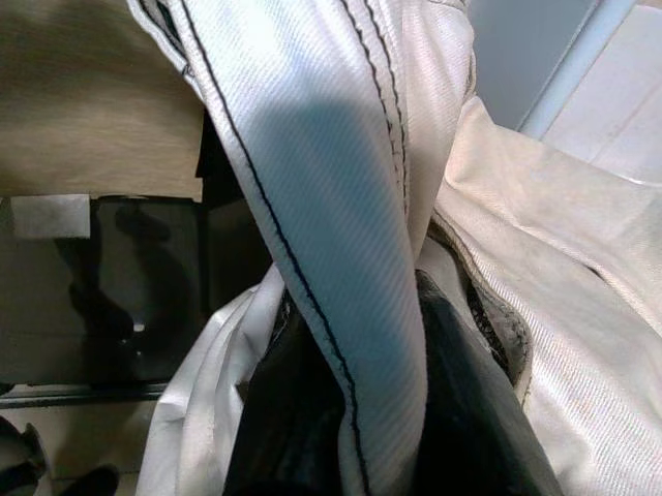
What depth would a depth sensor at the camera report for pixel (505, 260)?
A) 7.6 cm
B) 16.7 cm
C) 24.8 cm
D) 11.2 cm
D)

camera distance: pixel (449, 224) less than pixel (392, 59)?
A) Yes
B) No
B)

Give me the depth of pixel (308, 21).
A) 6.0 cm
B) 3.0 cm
A)

